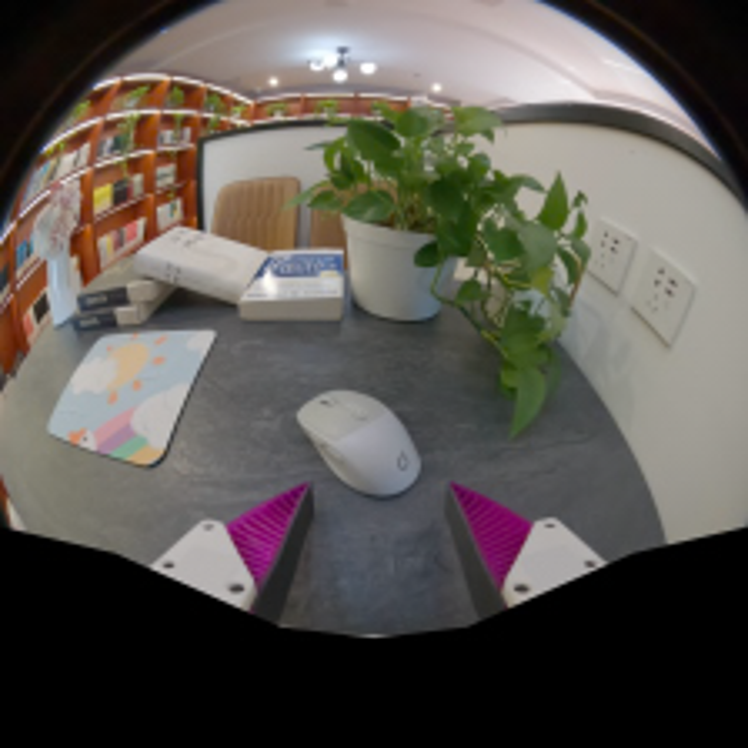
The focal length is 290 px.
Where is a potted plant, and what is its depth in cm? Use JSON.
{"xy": [415, 192], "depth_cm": 24.1}
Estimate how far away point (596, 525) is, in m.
0.18
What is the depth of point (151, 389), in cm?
24.8
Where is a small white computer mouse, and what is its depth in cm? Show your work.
Pixel: (358, 439)
Endpoints: (328, 465), (397, 417)
Apparent size = √((397 − 328)² + (465 − 417)²) = 84 px
Actual size ≈ 6.1 cm
Distance = focal length × actual size / apparent size = 290 × 6.1 / 84 = 21.1 cm
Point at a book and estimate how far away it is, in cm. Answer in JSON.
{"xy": [295, 285], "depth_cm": 38.0}
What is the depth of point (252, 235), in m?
1.10
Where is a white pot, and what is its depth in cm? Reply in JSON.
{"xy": [385, 278], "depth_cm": 34.2}
